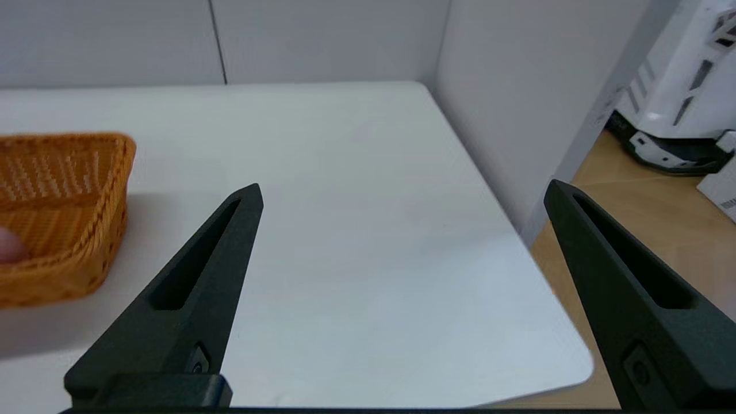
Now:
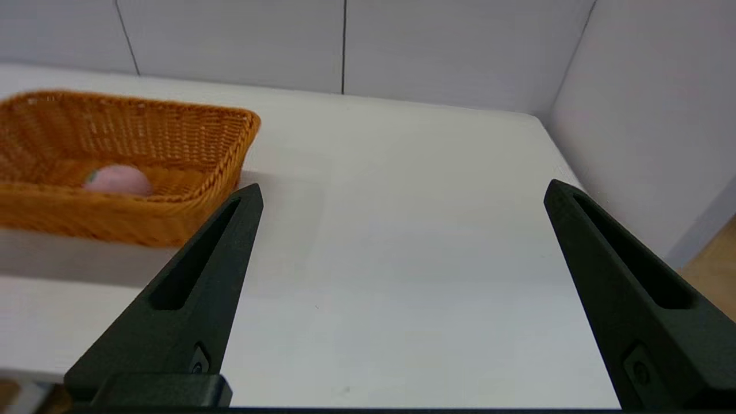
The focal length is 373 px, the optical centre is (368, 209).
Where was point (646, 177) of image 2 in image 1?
[513, 142]
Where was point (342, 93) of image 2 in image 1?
[225, 82]
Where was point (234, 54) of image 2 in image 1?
[87, 53]
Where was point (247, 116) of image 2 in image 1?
[118, 141]
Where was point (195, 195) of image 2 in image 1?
[75, 251]
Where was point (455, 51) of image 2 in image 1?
[334, 28]
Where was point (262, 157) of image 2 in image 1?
[146, 174]
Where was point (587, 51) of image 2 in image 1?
[456, 19]
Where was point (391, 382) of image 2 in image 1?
[314, 386]
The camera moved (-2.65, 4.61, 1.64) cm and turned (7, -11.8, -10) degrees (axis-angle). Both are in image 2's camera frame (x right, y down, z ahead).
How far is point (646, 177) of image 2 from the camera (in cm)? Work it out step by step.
Match in image 1: (513, 142)
Lens distortion: small
Without the rotation = (513, 142) rotated by (-7, 11.8, 10) degrees = (615, 219)
Disparity in y = 219 - 177 = 42 px
Pixels from centre = 219 - 209 = 10 px
Depth = (focal length * move down - pixels from centre * move ahead) / disparity = (373 * 4.61 - 10 * 1.64) / 42 = (1719.53 - 16.4) / 42 = 1703.13 / 42 = 40.6 cm
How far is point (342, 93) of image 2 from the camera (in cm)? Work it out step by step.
Match in image 1: (225, 82)
Lens distortion: small
Without the rotation = (225, 82) rotated by (-7, 11.8, 10) degrees = (329, 121)
Disparity in y = 121 - 93 = 28 px
Pixels from centre = 121 - 209 = -88 px
Depth = (focal length * move down - pixels from centre * move ahead) / disparity = (373 * 4.61 - (-88) * 1.64) / 28 = (1719.53 - (-144.32)) / 28 = 1863.85 / 28 = 66.6 cm
